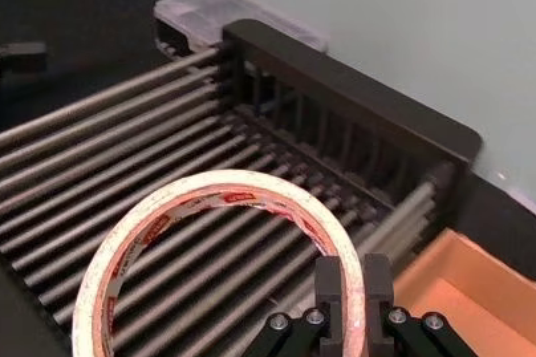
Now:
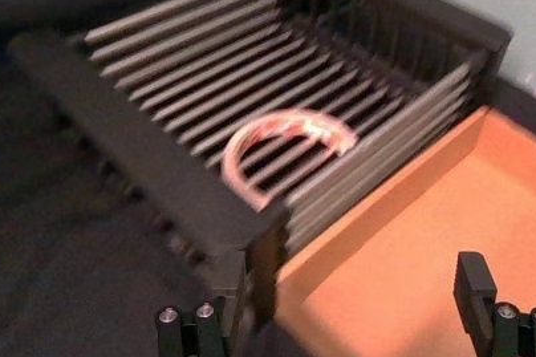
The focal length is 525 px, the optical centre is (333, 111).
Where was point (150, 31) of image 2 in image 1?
[52, 137]
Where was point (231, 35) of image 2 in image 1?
[159, 131]
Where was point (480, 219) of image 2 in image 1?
out of view
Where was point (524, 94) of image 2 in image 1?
[497, 196]
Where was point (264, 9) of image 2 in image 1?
[200, 100]
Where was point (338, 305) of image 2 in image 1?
out of view
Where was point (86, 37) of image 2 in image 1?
out of view
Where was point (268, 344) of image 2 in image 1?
out of view
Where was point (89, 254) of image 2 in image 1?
out of view
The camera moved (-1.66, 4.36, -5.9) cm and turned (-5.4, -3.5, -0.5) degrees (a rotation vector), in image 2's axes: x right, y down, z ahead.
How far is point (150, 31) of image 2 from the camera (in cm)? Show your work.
In image 1: (52, 137)
Lens distortion: small
With the camera's turn undone = (52, 137) rotated by (5.4, 3.5, 0.5) degrees = (92, 85)
Parallax in x = 92 - 150 = -58 px
Pixels from centre = 92 - 333 = -241 px
Depth = (focal length × move right - pixels from centre × move ahead) / parallax = (525 × (-1.66) - (-241) × (-5.9)) / (-58) = (-871.5 - 1421.9) / (-58) = -2293.4 / (-58) = 39.5 cm
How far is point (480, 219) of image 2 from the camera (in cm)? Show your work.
In image 1: out of view, so can't triangulate
Estimated depth ≈ 34.6 cm
